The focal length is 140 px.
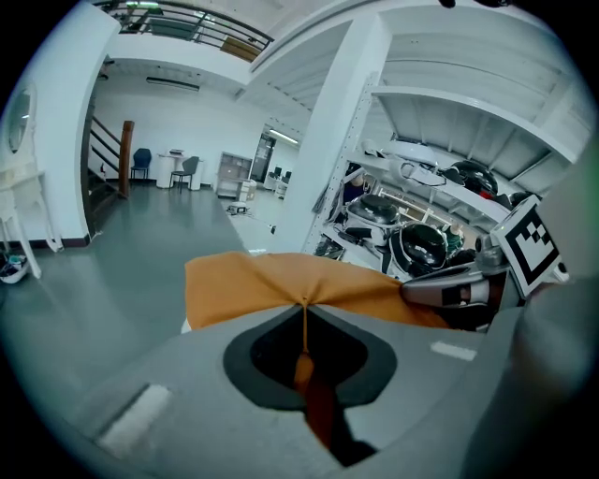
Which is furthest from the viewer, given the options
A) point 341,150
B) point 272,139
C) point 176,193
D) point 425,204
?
point 272,139

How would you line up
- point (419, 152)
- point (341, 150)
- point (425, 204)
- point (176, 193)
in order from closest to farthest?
point (419, 152) → point (341, 150) → point (425, 204) → point (176, 193)

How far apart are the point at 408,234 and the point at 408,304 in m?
0.615

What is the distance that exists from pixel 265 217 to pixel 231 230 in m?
1.571

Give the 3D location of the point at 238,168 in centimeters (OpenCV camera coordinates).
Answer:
(-168.6, -184.7, 342.9)

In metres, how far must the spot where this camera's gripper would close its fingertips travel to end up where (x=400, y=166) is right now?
0.583

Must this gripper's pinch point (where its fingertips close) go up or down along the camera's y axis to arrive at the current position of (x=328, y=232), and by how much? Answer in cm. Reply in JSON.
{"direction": "up", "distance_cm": 7.9}

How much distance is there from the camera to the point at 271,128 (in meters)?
3.787

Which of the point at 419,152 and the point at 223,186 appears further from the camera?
the point at 223,186

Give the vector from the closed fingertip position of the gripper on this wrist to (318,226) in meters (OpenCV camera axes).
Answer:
(0.097, -0.113, 0.707)

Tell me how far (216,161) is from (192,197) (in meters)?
1.308

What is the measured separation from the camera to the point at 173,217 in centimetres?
157.6

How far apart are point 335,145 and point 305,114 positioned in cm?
337.0

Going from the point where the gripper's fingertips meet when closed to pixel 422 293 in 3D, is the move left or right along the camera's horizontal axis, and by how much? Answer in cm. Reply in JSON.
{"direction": "right", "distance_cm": 12.3}

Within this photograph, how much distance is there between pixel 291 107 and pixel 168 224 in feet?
11.269

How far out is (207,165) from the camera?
290.6 centimetres

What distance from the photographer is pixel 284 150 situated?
4.650 m

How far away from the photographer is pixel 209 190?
313.4cm

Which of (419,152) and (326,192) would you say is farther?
(326,192)

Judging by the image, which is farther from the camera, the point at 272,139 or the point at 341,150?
the point at 272,139

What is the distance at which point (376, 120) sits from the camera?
1888 mm

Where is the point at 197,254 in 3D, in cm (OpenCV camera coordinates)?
(-101.9, 17.8, 122.2)

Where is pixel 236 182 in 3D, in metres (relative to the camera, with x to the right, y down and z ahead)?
(-1.772, -1.497, 3.568)

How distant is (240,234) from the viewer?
7.518 ft

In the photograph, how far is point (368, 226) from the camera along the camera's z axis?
634mm

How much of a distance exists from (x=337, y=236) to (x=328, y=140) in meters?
0.496

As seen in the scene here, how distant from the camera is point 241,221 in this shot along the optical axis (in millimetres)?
2744
